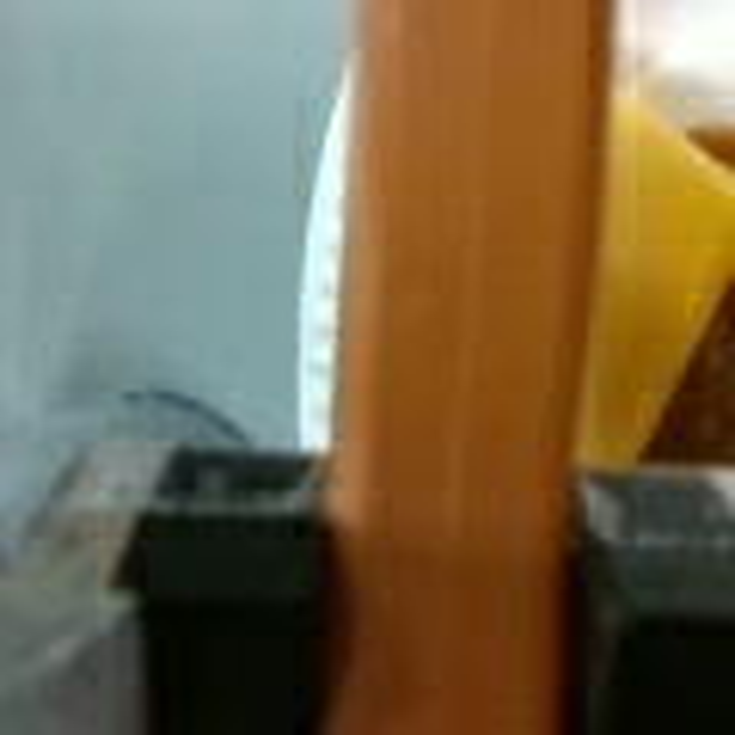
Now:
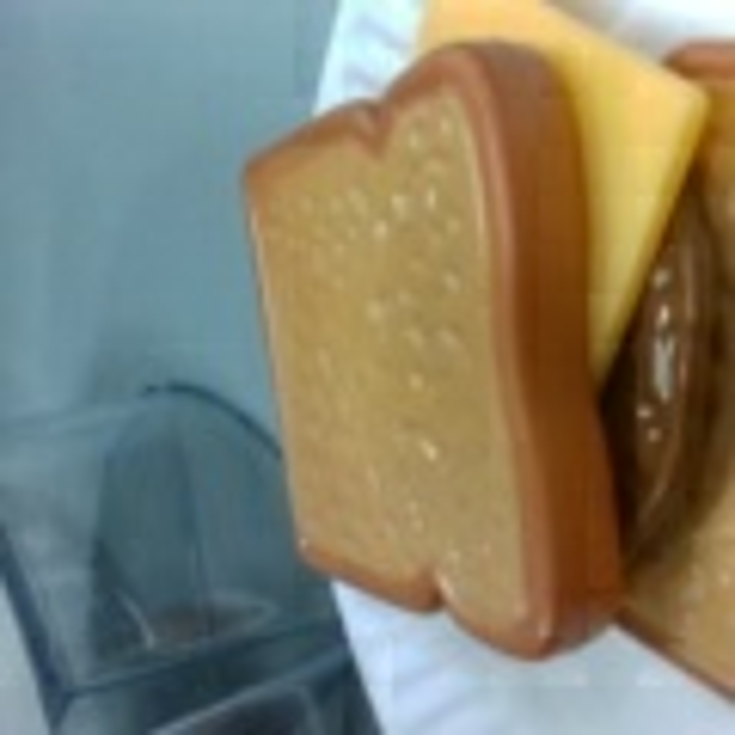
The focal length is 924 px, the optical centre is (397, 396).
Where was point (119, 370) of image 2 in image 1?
[100, 374]
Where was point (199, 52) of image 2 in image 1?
[192, 66]
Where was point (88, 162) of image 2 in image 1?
[70, 164]
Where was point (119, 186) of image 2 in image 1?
[103, 191]
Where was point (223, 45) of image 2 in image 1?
[219, 63]
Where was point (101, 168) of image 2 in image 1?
[84, 171]
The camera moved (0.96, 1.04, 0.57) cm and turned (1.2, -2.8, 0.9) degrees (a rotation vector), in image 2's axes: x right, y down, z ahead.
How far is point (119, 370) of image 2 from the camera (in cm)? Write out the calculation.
Match in image 1: (100, 374)
Lens distortion: small
Corrected for the turn = (100, 374) rotated by (-1.2, 2.8, -0.9) degrees = (149, 398)
Shift in x = 149 - 119 = 30 px
Pixels from centre = 149 - 397 = -248 px
Depth = (focal length * move right - pixels from centre * move ahead) / shift = (924 * 0.96 - (-248) * 0.57) / 30 = (887.04 - (-141.36)) / 30 = 1028.4 / 30 = 34.3 cm
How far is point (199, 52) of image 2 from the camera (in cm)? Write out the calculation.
Match in image 1: (192, 66)
Lens distortion: small
Corrected for the turn = (192, 66) rotated by (-1.2, 2.8, -0.9) degrees = (235, 94)
Shift in y = 94 - 52 = 42 px
Pixels from centre = 94 - 396 = -302 px
Depth = (focal length * move down - pixels from centre * move ahead) / shift = (924 * 1.04 - (-302) * 0.57) / 42 = (960.96 - (-172.14)) / 42 = 1133.1 / 42 = 27.0 cm
